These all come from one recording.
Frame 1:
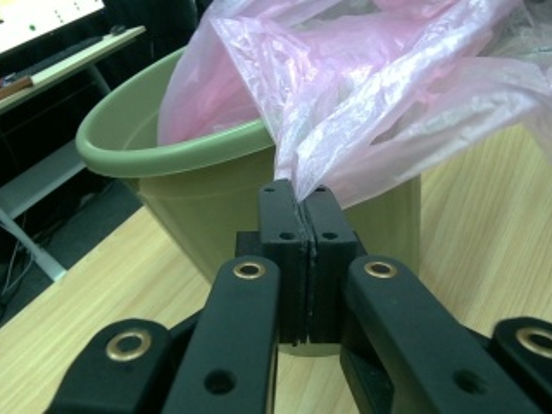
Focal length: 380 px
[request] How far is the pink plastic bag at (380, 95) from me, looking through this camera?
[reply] It's 11.6 cm away.
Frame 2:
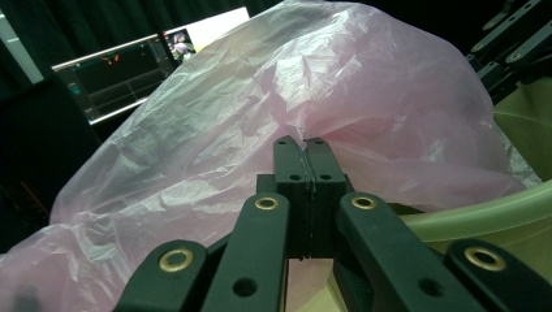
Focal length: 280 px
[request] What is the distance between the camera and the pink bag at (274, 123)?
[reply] 15.3 cm.
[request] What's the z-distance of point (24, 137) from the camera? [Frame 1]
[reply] 175.0 cm from the camera.
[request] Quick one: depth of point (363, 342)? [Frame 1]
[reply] That's 7.5 cm.
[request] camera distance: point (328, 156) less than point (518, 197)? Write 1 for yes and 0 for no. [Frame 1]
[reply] 1
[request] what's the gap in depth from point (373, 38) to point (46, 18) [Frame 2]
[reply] My estimate is 142.1 cm.
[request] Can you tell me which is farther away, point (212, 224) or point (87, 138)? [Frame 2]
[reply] Point (87, 138) lies farther out.
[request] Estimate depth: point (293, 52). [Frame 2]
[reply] 16.1 cm or so.
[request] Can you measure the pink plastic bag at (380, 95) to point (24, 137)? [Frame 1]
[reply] Straight line: 207.6 cm.
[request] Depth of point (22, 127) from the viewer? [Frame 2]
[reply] About 140.3 cm.
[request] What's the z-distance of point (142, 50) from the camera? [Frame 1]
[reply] It's roughly 214.8 cm from the lens.
